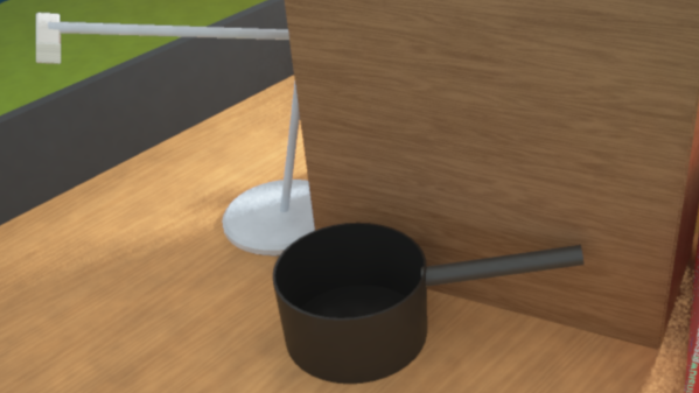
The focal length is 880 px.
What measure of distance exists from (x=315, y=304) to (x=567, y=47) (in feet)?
1.44

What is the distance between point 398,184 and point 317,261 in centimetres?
13.9

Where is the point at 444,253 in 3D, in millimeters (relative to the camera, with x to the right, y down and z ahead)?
(111, 67, 1031)

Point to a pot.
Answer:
(368,285)

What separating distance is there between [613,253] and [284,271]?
1.192 feet

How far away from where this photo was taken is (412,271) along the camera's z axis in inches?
40.38

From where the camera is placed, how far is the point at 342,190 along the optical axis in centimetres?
105.4

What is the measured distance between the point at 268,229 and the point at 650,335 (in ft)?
1.65

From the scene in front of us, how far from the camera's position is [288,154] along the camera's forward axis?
116.3 cm

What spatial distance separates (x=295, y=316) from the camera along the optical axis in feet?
3.05

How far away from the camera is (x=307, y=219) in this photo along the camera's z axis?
118.8cm

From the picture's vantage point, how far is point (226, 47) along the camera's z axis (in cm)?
146.2

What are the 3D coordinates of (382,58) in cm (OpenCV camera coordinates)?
(3.4, -14.4, 92.5)

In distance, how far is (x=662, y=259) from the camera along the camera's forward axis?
2.929ft

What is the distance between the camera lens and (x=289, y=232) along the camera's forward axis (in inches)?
45.94
